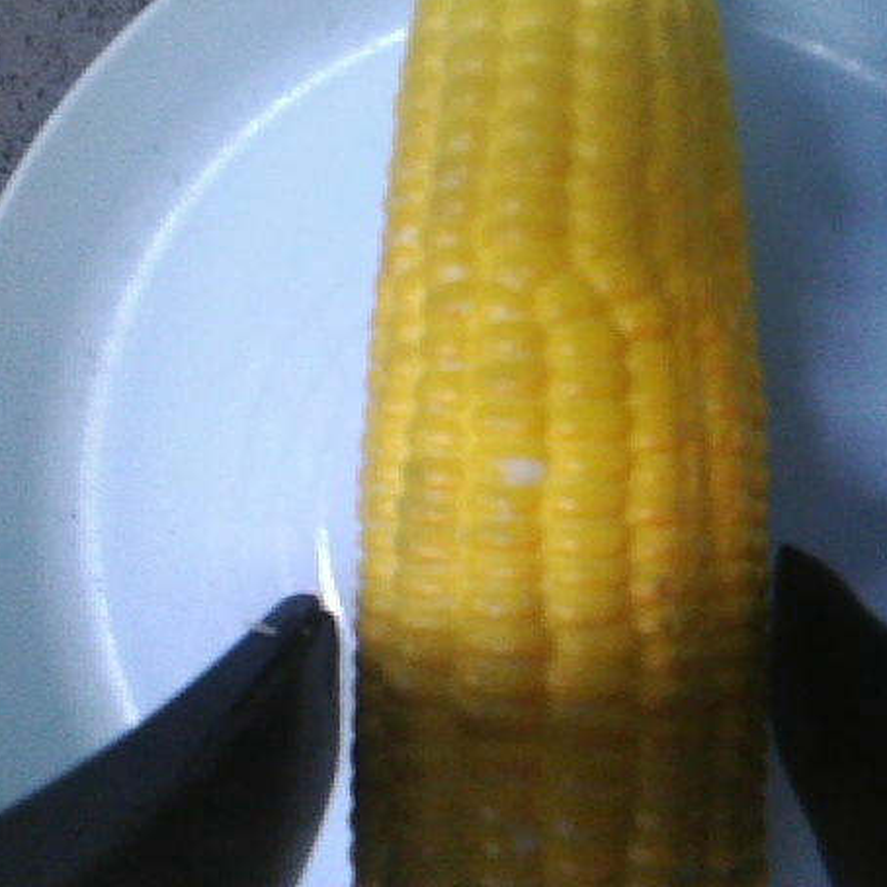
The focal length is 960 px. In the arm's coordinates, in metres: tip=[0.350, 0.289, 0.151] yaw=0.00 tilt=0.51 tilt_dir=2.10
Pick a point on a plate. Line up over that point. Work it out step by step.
Plate: pixel (178, 340)
Spot straight below the gripper: (565, 659)
Offset right in the picture ≈ -0.069 m
Offset up in the picture ≈ 0.045 m
Picture right, in the arm's axes = (cos(yaw), sin(yaw)) = (cos(0.00), sin(0.00)) = (1.000, 0.000)
Picture up, in the arm's axes = (-sin(yaw), cos(yaw)) = (0.000, 1.000)
Move = offset right × picture right + offset up × picture up = -0.069 × (1.000, 0.000) + 0.045 × (0.000, 1.000) = (-0.069, 0.045) m
New position = tip + move = (0.350, 0.289) + (-0.069, 0.045) = (0.281, 0.334) m
Length of the move = √((-0.069)² + 0.045²) = 0.082 m
Lined up to begin with (within 0.02 m)? 0.082 ≥ 0.02, so no
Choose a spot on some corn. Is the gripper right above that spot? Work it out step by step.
Corn: pixel (567, 340)
Spot straight below the gripper: (565, 659)
Offset right in the picture ≈ 0.009 m
Offset up in the picture ≈ 0.035 m
Picture right, in the arm's axes = (cos(yaw), sin(yaw)) = (cos(0.00), sin(0.00)) = (1.000, 0.000)
Picture up, in the arm's axes = (-sin(yaw), cos(yaw)) = (0.000, 1.000)
Move = offset right × picture right + offset up × picture up = 0.009 × (1.000, 0.000) + 0.035 × (0.000, 1.000) = (0.009, 0.035) m
New position = tip + move = (0.350, 0.289) + (0.009, 0.035) = (0.359, 0.324) m
Length of the move = √(0.009² + 0.035²) = 0.036 m
Lined up (within 0.02 m)? 0.036 ≥ 0.02, so no
